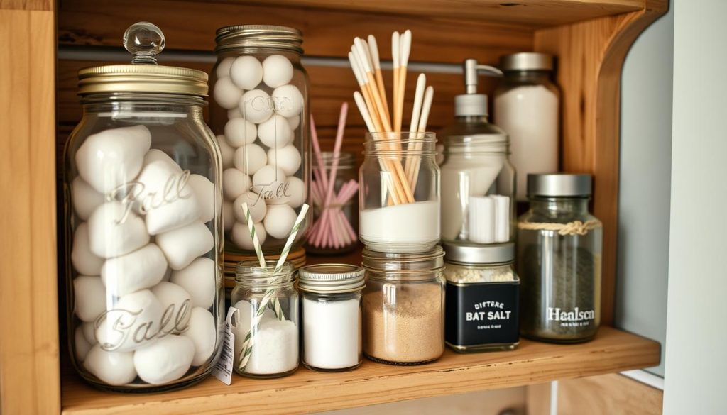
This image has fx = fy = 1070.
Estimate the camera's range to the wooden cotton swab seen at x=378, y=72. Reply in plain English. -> Relative to the camera, the wooden cotton swab seen at x=378, y=72 sits at a depth of 82.4 centimeters.
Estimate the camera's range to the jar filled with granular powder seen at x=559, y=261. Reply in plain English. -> Relative to the camera, the jar filled with granular powder seen at x=559, y=261 sits at a depth of 83.9 centimeters.
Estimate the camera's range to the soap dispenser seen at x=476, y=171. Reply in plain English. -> Relative to the camera, the soap dispenser seen at x=476, y=171 sits at a depth of 84.5 centimeters.
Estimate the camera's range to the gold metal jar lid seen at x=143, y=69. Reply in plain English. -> Relative to the camera, the gold metal jar lid seen at x=143, y=69 sits at a depth of 70.9 centimeters.
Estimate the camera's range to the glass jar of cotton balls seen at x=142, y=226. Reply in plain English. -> Relative to the camera, the glass jar of cotton balls seen at x=142, y=226 sits at a depth of 70.3 centimeters.
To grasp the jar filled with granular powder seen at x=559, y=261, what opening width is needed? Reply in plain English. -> The jar filled with granular powder seen at x=559, y=261 is approximately 6.5 centimeters in width.
